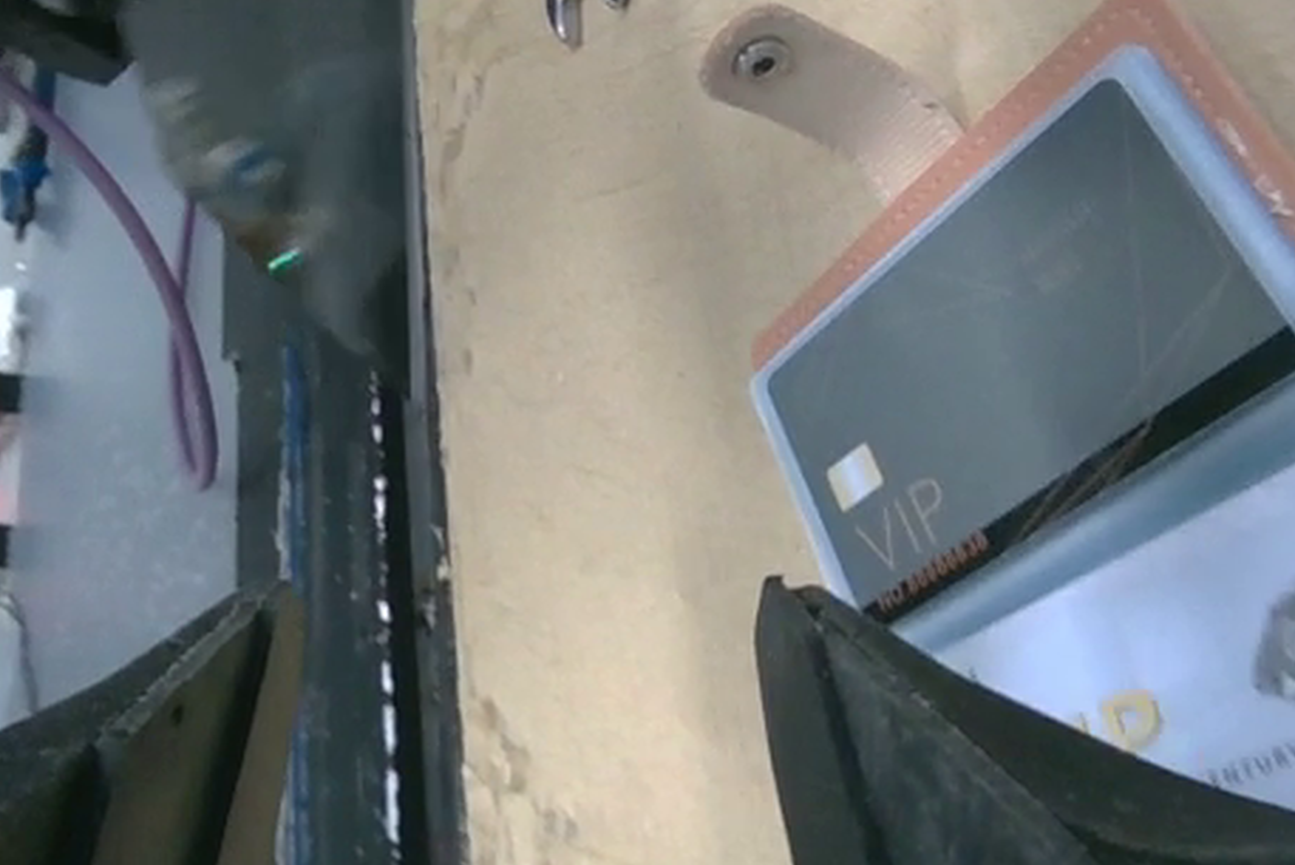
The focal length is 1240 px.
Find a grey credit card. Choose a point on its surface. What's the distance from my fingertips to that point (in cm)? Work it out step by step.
Where the fingertips would meet: at (530, 561), depth: about 14.8 cm
Grey credit card: at (1061, 327), depth: about 18.9 cm
Forward = object depth - fingertip depth = 18.9 - 14.8 = 4.1 cm
Right of the fingertips: about 8.1 cm
Down from the fingertips: about -2.9 cm
Total distance = sqrt(forward^2 + right^2 + down^2) = sqrt(4.1^2 + 8.1^2 + (-2.9)^2) = 9.5 cm
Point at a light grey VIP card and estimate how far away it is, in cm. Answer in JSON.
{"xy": [1253, 653], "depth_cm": 15.2}
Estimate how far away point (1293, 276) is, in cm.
16.3
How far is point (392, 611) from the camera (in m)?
0.378
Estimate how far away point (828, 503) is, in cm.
22.4
